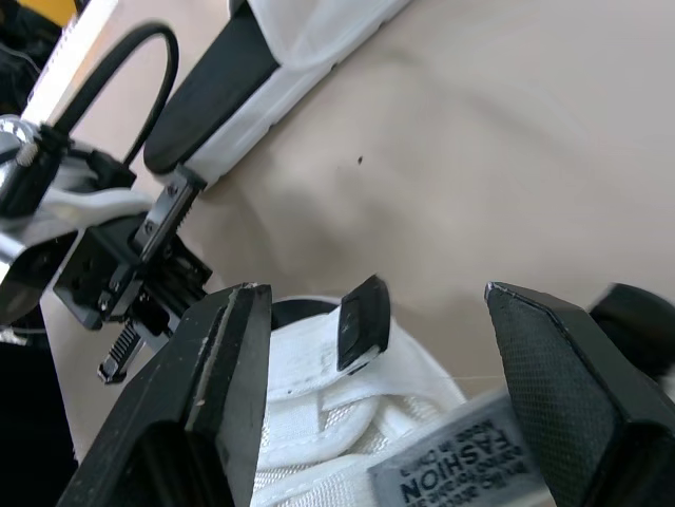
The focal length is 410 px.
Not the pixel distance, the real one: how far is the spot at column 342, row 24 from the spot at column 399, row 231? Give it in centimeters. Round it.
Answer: About 11 centimeters.
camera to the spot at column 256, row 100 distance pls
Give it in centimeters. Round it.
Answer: About 22 centimeters.
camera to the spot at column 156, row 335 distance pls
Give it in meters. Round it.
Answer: About 0.18 meters.
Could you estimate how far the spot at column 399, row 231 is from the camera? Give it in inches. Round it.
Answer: About 7 inches.
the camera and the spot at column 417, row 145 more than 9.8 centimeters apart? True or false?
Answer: True.
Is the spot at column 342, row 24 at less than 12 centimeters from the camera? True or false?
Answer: False.
